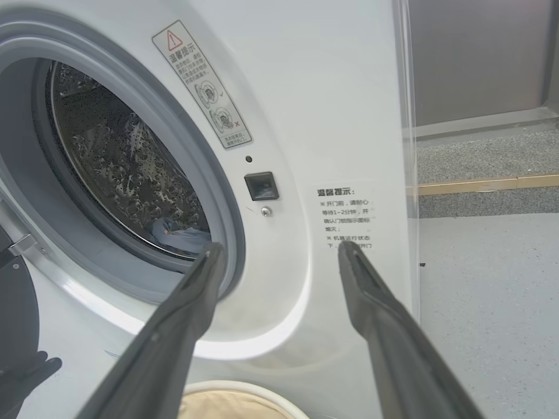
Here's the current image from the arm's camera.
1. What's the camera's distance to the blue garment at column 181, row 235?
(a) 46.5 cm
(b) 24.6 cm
a
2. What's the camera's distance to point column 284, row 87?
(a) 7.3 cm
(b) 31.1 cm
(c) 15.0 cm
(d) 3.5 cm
c
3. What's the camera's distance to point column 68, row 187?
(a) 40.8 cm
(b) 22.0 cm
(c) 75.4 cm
a
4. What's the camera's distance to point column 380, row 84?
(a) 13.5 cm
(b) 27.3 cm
a
